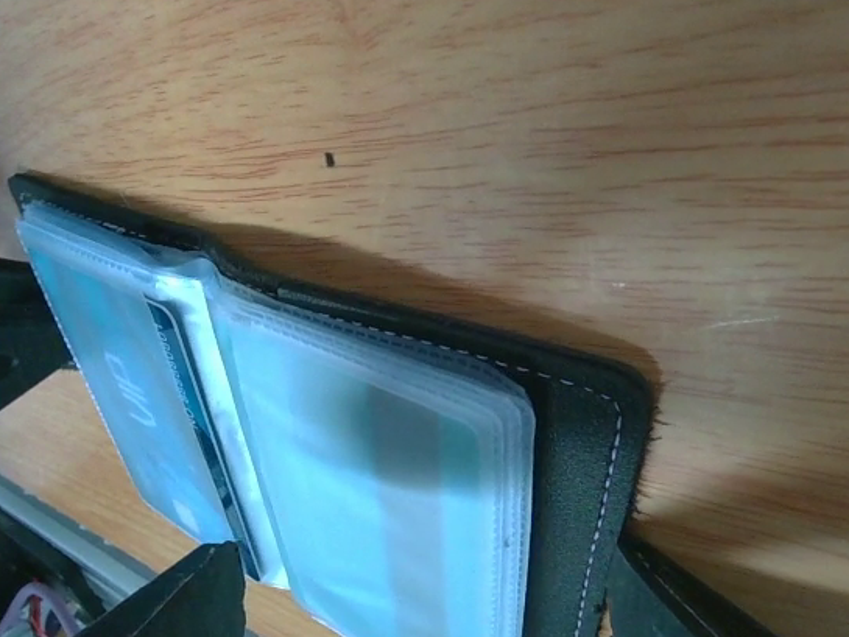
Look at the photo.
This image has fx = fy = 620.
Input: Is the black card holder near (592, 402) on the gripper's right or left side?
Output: right
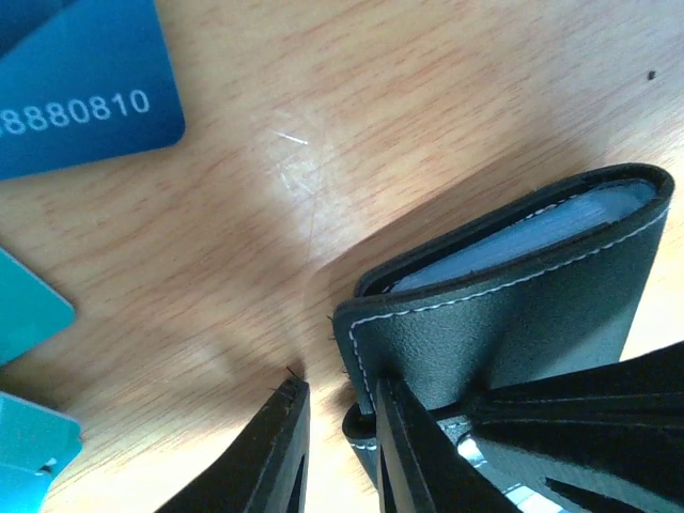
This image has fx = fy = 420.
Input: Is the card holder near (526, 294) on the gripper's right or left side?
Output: right
